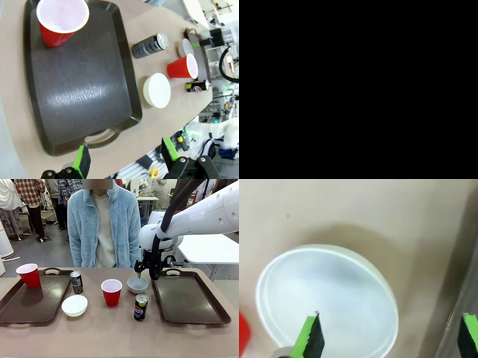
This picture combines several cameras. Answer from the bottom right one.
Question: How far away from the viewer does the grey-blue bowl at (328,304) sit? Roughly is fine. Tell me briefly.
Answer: 242 mm from the camera.

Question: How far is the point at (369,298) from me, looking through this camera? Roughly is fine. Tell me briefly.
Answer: 228 mm.

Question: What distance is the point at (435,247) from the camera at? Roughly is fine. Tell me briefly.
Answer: The camera is 199 mm from the point at (435,247).

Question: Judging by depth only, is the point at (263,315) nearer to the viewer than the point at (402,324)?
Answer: Yes.

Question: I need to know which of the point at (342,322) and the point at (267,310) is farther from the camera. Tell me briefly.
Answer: The point at (342,322).

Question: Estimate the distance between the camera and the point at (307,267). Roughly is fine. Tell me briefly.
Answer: Close to 227 mm.

